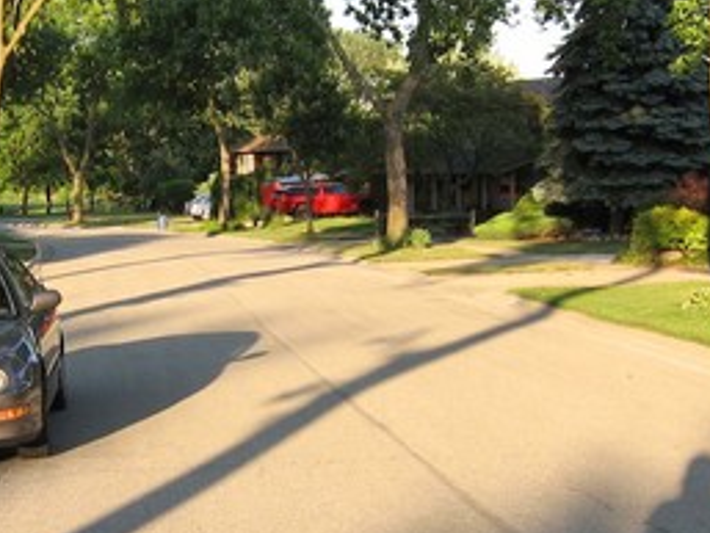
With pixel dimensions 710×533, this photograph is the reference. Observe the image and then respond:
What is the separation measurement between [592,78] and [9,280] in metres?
37.1

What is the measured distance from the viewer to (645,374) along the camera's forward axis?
47.6 feet

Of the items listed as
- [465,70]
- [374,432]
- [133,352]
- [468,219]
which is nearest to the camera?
[374,432]

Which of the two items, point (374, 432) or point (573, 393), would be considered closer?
point (374, 432)

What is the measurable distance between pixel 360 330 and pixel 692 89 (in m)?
29.8

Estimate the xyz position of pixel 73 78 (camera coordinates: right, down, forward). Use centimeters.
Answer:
(-1089, -726, 5849)

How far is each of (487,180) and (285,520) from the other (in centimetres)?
6252

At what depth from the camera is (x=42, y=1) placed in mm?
36096

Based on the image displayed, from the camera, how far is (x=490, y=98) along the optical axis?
2422 inches

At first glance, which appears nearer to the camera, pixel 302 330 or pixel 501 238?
pixel 302 330

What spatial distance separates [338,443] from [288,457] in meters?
0.61

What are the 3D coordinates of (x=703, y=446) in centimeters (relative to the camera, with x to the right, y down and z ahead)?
(233, 121, 1038)

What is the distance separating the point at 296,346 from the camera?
17.3m

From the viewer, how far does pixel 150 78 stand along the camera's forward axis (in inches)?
1711

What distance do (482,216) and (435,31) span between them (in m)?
25.9

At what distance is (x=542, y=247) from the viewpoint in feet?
144

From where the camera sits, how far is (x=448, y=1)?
36346mm

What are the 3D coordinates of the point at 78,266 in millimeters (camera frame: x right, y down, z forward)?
(-7167, -13, 39002)

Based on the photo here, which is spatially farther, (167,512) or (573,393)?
(573,393)

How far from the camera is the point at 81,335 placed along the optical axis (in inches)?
775

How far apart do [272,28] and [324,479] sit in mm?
27448

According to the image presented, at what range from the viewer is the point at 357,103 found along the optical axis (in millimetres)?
68769

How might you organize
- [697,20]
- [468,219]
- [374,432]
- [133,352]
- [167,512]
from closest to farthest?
1. [167,512]
2. [374,432]
3. [133,352]
4. [697,20]
5. [468,219]
